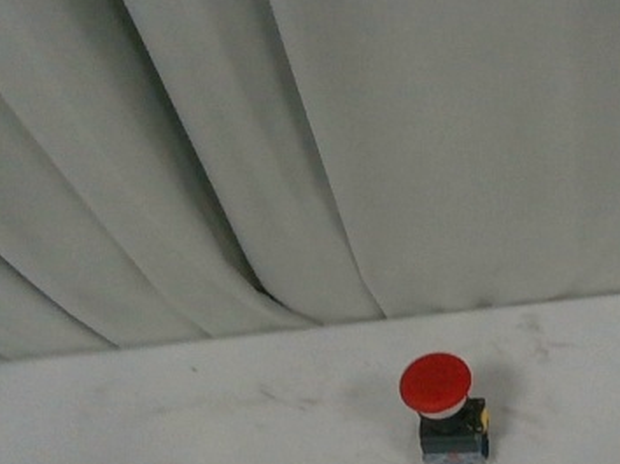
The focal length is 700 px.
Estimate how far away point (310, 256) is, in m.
0.444
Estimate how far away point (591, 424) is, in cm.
41.0
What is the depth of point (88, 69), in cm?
33.0
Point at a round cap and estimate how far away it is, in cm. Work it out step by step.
Position in the image: (435, 382)
Opposite edges: (400, 384), (470, 384)
Size in pixels = 470 - 400 = 70 px
Physical size ≈ 3.7 cm
Distance from the camera = focal length × physical size / size in pixels = 700 × 3.7 / 70 = 37.0 cm
